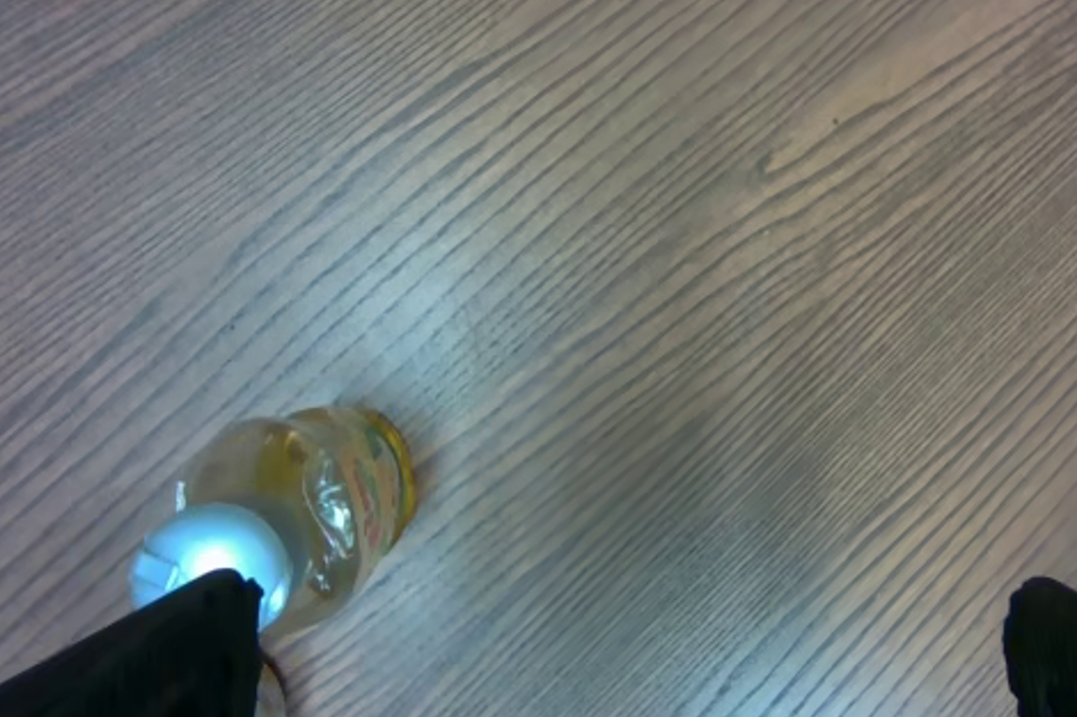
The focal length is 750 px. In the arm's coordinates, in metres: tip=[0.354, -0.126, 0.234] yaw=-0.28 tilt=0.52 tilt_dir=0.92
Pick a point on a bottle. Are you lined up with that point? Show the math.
Bottle: at (303, 466)
Going straight down, the gripper lands at: (540, 446)
Error right in the image ≈ -0.074 m
Error up in the image ≈ 0.005 m (measured parallel to the ground, though from here the point appears below the landing spot)
Image right, in the arm's axes = (cos(yaw), sin(yaw)) = (cos(-0.28), sin(-0.28)) = (0.961, -0.276)
Image up, in the arm's axes = (-sin(yaw), cos(yaw)) = (0.276, 0.961)
Move = error right × image right + error up × image up = -0.074 × (0.961, -0.276) + 0.005 × (0.276, 0.961) = (-0.070, 0.025) m
New position = tip + move = (0.354, -0.126) + (-0.070, 0.025) = (0.284, -0.101) m
Length of the move = √((-0.070)² + 0.025²) = 0.074 m
Lined up (within 0.02 m)? 0.074 ≥ 0.02, so no
